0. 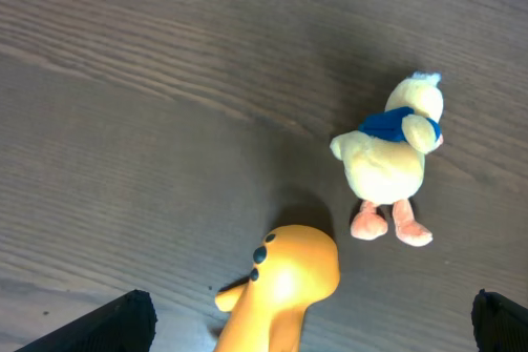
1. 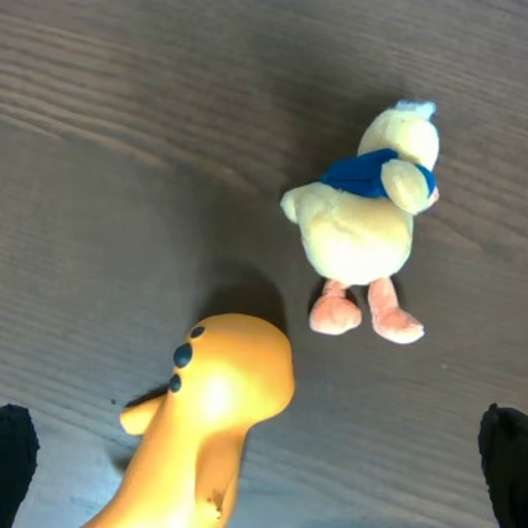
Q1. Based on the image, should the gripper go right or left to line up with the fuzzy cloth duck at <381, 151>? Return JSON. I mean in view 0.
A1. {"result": "right"}

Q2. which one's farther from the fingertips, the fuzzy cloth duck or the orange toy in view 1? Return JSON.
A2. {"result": "fuzzy cloth duck"}

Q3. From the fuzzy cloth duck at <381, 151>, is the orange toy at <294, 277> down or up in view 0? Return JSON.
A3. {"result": "down"}

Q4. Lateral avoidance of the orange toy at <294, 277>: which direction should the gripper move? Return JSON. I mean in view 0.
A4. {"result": "right"}

